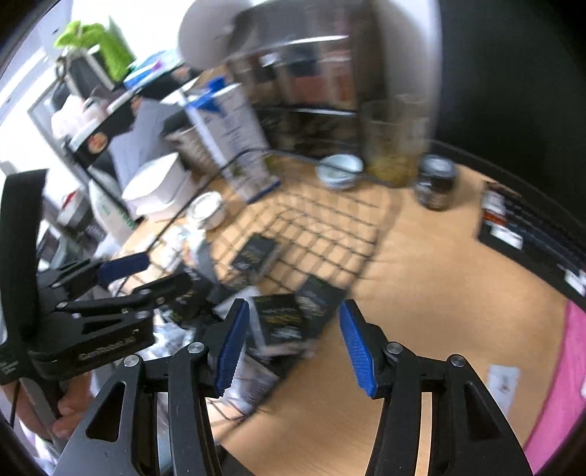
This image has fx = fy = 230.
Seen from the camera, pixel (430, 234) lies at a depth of 27.6 centimeters.
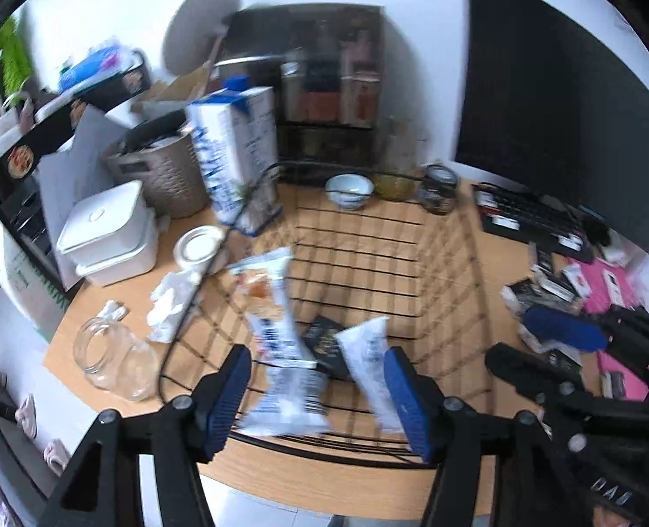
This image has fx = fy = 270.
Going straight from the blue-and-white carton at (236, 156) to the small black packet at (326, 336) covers 21.4 centimeters.
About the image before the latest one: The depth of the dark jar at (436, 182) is 25.5 centimeters.
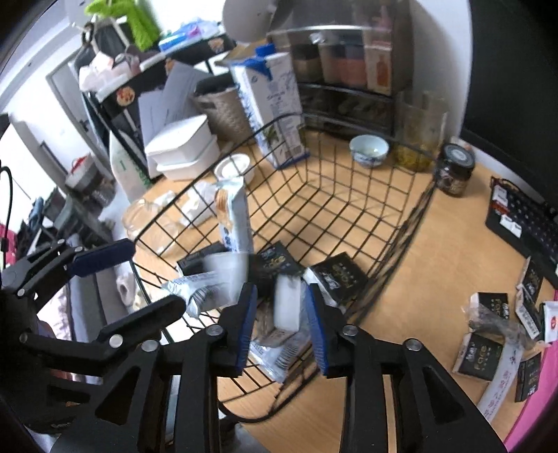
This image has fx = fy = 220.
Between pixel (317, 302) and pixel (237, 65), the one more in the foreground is pixel (317, 302).
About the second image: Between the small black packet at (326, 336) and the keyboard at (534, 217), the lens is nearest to the small black packet.
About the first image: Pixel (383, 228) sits 30.4 centimeters from the camera.
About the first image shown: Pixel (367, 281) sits 27.1 centimeters from the camera.
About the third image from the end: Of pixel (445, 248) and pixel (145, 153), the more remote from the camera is pixel (145, 153).
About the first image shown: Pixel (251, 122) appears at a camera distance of 29.8 centimeters.
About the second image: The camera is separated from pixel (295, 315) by 30.5 centimeters.
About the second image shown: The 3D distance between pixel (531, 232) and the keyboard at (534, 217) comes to 4.3 centimeters.
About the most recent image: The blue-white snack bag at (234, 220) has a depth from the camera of 22.5 centimeters.
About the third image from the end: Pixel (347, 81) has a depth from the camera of 23.8 centimeters.
